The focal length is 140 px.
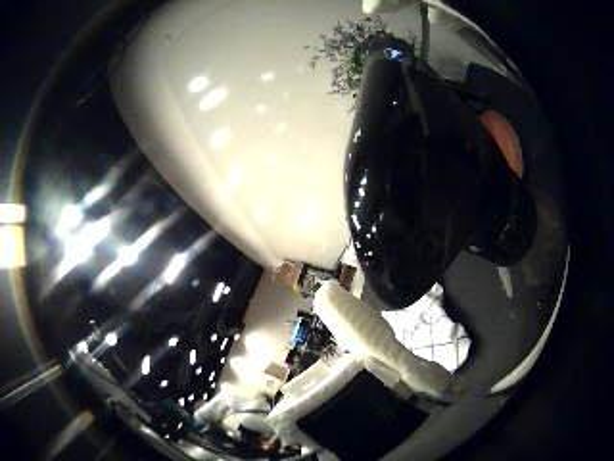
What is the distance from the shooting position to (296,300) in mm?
5070

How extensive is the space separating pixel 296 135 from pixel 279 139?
0.12m

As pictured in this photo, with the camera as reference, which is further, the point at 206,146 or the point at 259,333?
the point at 259,333

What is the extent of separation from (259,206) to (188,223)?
283.5 centimetres

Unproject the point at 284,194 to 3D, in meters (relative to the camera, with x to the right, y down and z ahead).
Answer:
(-0.175, -0.272, 1.232)

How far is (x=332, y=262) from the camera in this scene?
6.754 ft

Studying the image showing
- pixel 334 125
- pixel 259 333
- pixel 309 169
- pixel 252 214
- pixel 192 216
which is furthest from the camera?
pixel 259 333

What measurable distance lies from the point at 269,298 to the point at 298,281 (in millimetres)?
3628

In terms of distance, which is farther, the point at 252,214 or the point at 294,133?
the point at 252,214

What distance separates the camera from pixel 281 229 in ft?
5.81

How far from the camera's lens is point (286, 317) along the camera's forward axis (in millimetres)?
4790

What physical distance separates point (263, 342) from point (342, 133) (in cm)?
626.8

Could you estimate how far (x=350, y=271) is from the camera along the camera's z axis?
1.56m

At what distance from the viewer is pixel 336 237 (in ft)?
4.86

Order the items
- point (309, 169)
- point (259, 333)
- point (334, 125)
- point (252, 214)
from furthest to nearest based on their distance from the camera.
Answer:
point (259, 333) > point (252, 214) > point (309, 169) > point (334, 125)

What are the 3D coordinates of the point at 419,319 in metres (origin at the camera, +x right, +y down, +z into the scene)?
(0.251, 0.206, 0.227)

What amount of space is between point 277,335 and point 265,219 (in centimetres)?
490.2

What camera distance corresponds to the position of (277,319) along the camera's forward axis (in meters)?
4.75

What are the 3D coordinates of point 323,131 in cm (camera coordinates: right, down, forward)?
(9.6, -50.4, 68.3)

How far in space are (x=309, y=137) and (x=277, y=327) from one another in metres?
5.81

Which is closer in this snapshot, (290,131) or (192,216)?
(290,131)

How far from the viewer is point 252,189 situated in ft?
4.29

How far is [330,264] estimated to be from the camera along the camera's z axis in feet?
7.03
